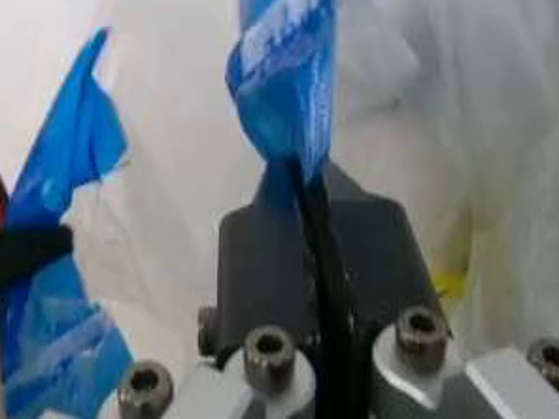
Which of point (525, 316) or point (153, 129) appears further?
point (153, 129)

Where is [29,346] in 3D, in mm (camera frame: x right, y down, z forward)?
(-100, 41, 239)

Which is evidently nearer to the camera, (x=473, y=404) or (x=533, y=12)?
(x=473, y=404)

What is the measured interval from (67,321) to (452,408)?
0.189 metres

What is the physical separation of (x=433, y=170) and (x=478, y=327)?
7.2cm

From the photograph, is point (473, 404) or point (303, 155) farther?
point (303, 155)

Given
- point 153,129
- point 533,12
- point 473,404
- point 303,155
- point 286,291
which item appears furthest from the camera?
point 153,129

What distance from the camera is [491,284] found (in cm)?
34.6

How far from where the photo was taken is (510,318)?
34.6 centimetres

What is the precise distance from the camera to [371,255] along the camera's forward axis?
0.367ft

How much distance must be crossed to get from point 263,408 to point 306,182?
5.5 centimetres

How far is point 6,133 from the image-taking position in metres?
0.803

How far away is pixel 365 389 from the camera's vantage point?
9.9 cm

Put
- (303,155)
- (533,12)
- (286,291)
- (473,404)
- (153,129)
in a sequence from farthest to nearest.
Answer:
1. (153,129)
2. (533,12)
3. (303,155)
4. (286,291)
5. (473,404)

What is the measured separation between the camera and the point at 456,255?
352 millimetres

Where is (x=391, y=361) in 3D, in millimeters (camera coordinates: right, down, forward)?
(16, 17, 92)

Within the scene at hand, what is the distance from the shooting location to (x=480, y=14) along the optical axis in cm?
31.0

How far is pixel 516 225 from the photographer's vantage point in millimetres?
334

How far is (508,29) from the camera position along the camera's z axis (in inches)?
12.09

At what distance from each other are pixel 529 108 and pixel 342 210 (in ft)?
0.743

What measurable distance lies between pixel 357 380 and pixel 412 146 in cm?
25.9

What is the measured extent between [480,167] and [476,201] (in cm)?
1.5

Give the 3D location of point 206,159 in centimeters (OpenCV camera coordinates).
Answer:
(-6.7, -3.4, 55.3)
